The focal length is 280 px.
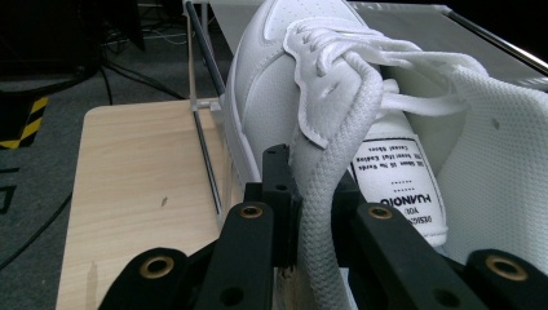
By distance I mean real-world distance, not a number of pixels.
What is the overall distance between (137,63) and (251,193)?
1.81 metres

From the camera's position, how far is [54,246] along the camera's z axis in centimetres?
87.9

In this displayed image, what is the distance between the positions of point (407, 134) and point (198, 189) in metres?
0.33

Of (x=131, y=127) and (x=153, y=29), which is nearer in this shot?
(x=131, y=127)

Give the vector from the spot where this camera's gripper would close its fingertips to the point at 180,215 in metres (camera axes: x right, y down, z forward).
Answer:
(-0.132, 0.071, 0.253)

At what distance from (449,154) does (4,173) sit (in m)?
1.39

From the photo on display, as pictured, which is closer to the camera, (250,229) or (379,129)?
(250,229)

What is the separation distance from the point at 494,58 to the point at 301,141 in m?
0.46

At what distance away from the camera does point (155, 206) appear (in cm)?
37.0

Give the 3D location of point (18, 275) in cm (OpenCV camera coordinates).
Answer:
(-74.1, 35.1, 81.0)

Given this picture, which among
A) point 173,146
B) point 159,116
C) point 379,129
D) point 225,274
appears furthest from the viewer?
point 159,116

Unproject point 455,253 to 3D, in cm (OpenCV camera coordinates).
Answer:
(6.4, 3.5, 9.8)

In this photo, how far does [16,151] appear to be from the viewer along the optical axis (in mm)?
1083

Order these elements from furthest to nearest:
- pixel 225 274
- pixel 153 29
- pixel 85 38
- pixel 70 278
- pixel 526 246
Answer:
pixel 153 29
pixel 85 38
pixel 70 278
pixel 526 246
pixel 225 274

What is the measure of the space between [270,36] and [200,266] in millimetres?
135

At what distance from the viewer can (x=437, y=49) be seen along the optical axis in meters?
0.40

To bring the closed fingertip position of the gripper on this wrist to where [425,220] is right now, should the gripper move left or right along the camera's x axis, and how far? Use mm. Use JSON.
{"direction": "right", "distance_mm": 43}

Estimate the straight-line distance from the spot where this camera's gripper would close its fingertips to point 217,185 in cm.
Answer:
30.3

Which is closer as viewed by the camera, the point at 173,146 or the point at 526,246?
the point at 526,246

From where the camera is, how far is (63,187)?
101.7 cm

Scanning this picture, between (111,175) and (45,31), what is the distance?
135.3 centimetres

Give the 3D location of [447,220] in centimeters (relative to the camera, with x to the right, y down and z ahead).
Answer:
(6.5, 2.4, 10.4)

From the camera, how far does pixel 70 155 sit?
3.658 ft

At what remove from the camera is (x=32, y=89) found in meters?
1.31

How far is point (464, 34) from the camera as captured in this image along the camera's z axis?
0.46 m

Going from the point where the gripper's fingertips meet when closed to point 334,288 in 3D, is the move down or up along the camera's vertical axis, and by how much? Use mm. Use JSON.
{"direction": "down", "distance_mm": 29}

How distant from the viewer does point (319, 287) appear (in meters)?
0.08
